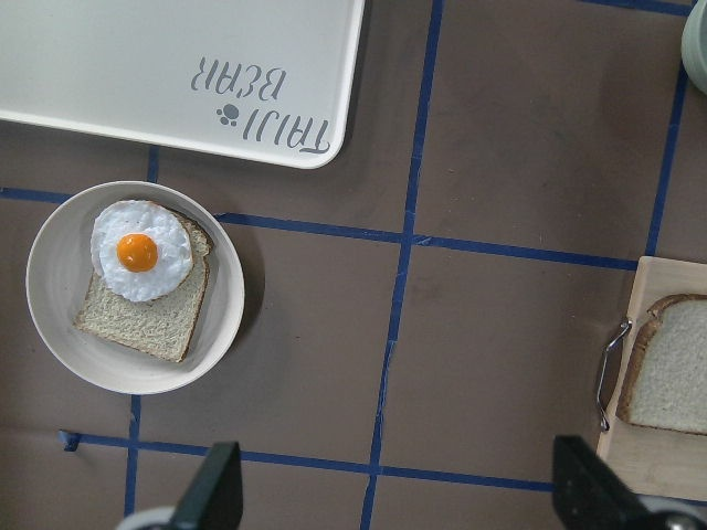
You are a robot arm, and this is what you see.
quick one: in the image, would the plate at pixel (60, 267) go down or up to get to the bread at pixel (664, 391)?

Down

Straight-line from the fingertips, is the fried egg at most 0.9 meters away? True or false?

True

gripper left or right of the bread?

Left

